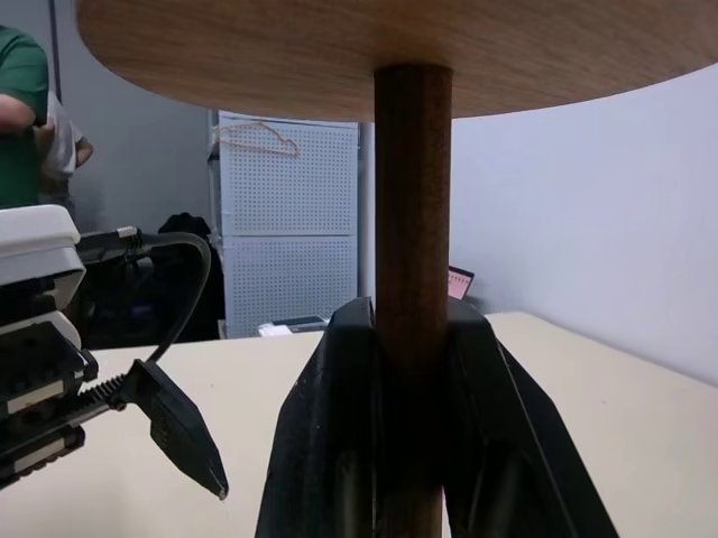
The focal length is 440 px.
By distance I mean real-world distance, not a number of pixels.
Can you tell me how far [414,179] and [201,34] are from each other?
0.04 metres

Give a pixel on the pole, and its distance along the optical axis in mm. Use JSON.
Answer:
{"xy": [412, 225], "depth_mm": 70}

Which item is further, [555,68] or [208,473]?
[208,473]

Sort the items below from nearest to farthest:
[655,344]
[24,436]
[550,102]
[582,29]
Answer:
1. [582,29]
2. [550,102]
3. [24,436]
4. [655,344]

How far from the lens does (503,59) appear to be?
0.231 feet

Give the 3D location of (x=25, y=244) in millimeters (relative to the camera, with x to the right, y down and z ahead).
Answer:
(-94, -7, 126)

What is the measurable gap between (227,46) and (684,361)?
707 millimetres

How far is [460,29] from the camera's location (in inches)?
2.40

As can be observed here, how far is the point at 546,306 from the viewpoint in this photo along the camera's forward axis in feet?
2.54

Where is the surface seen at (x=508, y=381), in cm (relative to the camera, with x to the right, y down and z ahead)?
(2.3, 1.6, 6.4)

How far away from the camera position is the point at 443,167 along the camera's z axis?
0.07 meters

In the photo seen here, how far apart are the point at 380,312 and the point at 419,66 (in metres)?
0.04

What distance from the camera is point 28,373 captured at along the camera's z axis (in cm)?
13.7

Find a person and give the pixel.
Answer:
[21,113]

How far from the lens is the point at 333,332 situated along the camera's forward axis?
0.07 meters

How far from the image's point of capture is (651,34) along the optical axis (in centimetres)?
6.3

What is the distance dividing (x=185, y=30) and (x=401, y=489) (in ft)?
0.26

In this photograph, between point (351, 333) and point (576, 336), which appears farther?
point (576, 336)

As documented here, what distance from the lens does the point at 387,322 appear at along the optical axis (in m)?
0.07
